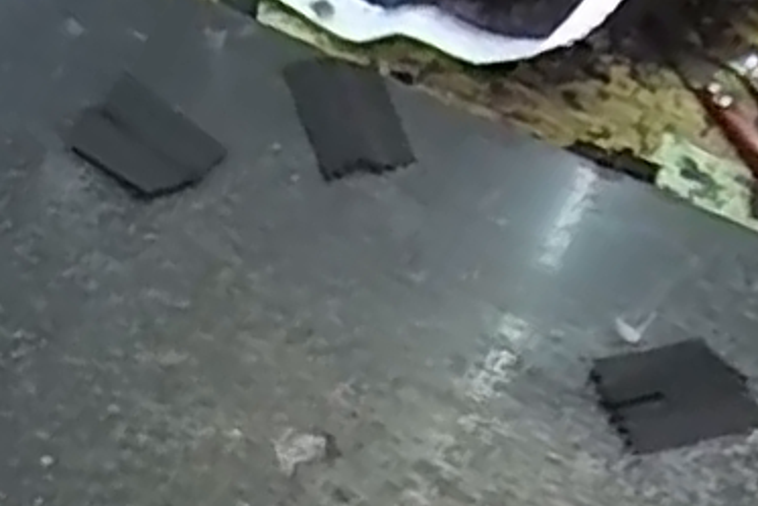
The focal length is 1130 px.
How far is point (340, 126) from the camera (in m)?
0.34
